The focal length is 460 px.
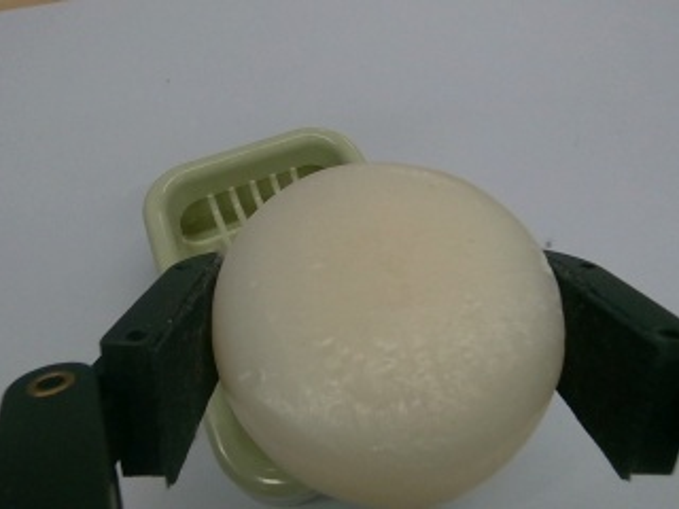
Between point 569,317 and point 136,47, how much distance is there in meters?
0.26

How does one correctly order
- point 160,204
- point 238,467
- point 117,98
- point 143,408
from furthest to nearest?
point 117,98 > point 160,204 > point 238,467 > point 143,408

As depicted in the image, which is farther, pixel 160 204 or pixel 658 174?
pixel 658 174

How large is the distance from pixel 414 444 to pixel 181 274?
51mm

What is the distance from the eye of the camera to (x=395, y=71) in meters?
0.25

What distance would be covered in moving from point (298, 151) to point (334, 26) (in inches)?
4.99

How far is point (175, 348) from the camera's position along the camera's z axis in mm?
71

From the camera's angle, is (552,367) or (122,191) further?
(122,191)

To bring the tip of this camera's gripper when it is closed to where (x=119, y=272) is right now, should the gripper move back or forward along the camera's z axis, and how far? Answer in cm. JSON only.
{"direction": "forward", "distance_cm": 7.1}

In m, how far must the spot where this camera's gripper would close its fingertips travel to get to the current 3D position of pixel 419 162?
0.12

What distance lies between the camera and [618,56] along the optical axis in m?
0.27

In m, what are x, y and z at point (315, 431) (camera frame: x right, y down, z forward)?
(-0.004, 0.026, 0.067)

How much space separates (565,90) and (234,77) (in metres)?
0.18

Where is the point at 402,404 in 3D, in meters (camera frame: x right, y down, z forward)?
(0.009, 0.022, 0.067)

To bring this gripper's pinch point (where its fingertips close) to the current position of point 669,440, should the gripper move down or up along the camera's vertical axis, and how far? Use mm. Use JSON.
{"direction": "down", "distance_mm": 21}

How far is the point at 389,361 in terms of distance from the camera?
0.230 feet

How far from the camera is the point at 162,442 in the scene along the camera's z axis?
0.07 m

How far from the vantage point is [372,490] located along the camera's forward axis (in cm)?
6.6

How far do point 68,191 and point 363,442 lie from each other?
19.4cm

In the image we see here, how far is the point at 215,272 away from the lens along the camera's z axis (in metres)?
0.09

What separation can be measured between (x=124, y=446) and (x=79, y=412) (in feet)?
0.04

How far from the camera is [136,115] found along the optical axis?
22.8cm

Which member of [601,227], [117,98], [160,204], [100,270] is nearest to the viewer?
[160,204]

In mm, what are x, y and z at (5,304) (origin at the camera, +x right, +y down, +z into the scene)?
(-130, 20, 176)

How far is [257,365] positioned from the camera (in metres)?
0.07

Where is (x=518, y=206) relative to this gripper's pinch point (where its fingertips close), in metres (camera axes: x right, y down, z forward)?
(0.073, -0.029, 0.095)
